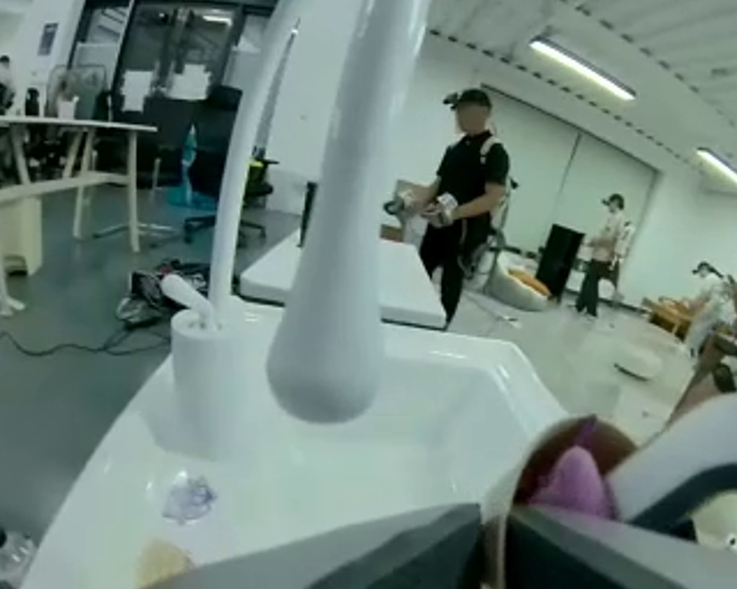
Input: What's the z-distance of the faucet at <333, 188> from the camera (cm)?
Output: 7.2
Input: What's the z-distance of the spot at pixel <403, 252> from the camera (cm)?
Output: 113.2
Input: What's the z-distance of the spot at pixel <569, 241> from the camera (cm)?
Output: 348.7
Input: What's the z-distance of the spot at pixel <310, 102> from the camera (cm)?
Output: 370.0
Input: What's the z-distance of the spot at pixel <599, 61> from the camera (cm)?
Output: 256.9
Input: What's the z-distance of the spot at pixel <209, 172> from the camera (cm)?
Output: 245.6
